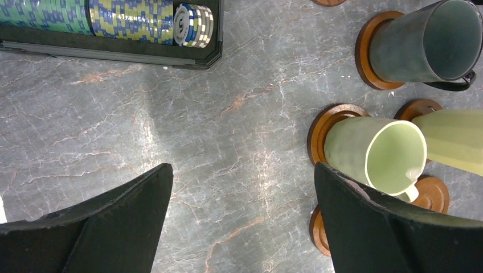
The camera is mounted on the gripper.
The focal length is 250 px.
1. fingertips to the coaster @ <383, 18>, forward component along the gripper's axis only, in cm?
26.4 cm
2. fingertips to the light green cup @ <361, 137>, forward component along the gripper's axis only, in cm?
9.4 cm
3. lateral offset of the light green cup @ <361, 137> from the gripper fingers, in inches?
right 5.3 in
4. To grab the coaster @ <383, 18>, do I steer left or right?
right
